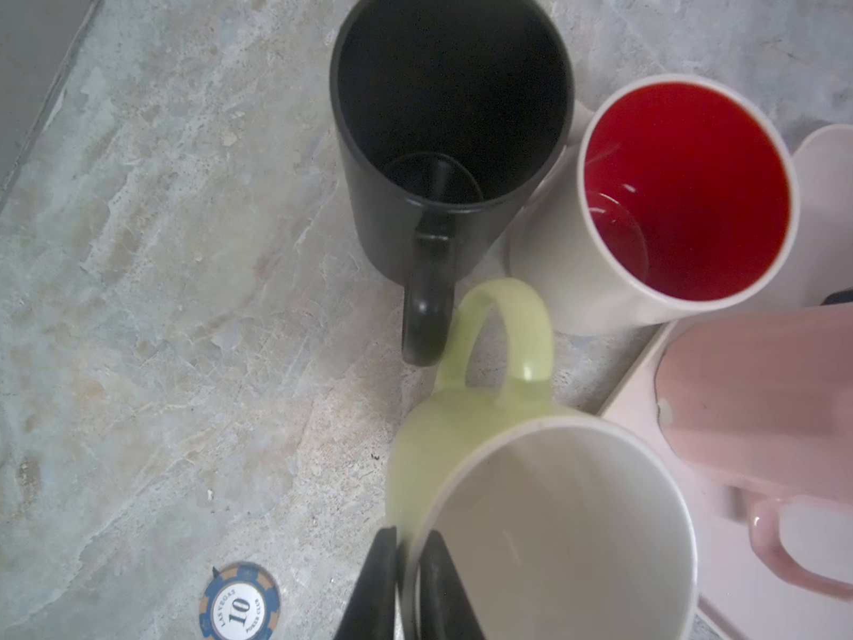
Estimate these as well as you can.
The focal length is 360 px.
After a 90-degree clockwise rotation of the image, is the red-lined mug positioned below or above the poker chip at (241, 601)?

Below.

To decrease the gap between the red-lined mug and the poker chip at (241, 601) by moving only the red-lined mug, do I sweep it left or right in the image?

Left.

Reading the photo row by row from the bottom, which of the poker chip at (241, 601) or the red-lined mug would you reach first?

The poker chip.

